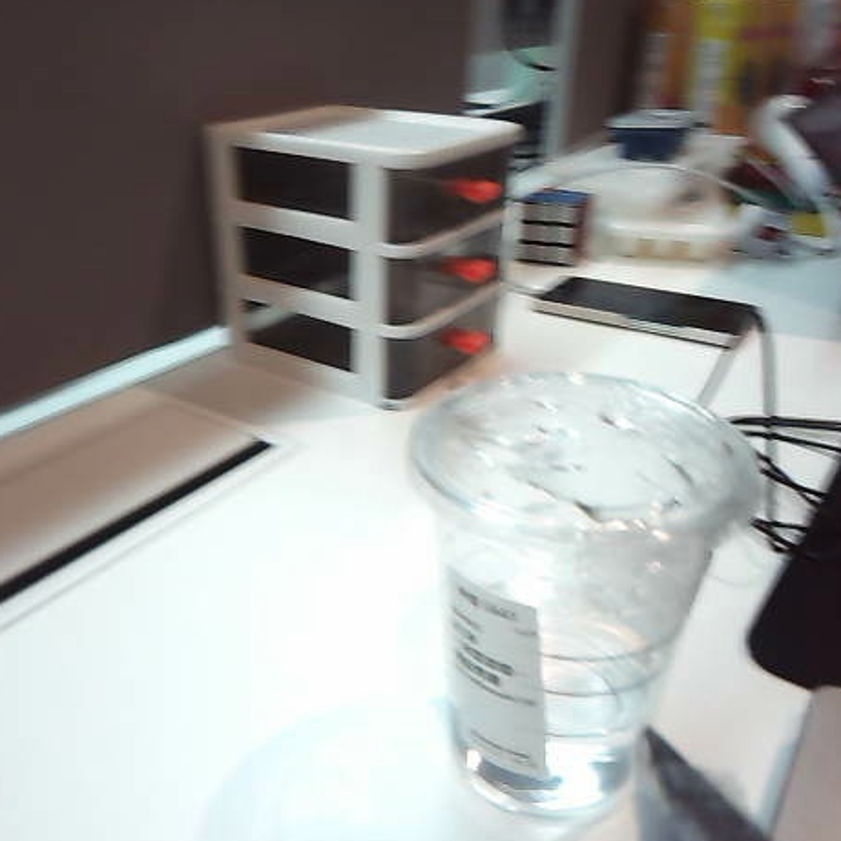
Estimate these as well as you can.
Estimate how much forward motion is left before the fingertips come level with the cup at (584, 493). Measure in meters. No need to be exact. 0.11m
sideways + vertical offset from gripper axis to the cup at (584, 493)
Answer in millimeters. 58mm to the right, then 34mm down
